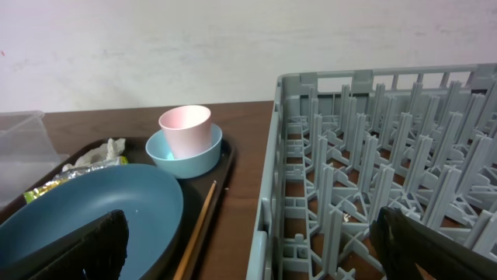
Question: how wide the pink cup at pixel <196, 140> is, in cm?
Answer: 6.7cm.

